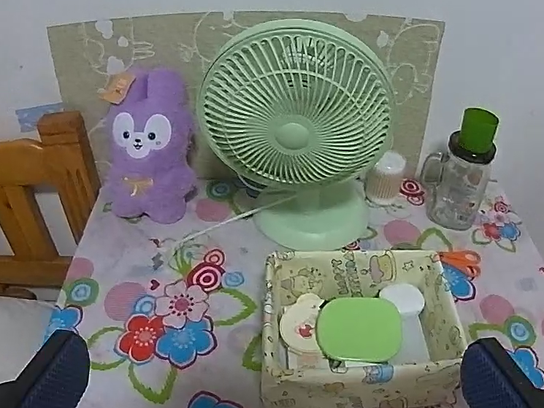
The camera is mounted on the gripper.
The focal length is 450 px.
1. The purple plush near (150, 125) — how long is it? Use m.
~0.217 metres.
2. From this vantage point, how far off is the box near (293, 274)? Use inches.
~19.9 inches.
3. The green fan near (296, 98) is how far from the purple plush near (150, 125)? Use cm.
~26.7 centimetres.
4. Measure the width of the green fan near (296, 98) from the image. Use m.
~0.214 metres.
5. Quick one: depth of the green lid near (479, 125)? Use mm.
~556 millimetres.
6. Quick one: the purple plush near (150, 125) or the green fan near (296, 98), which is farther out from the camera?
The purple plush.
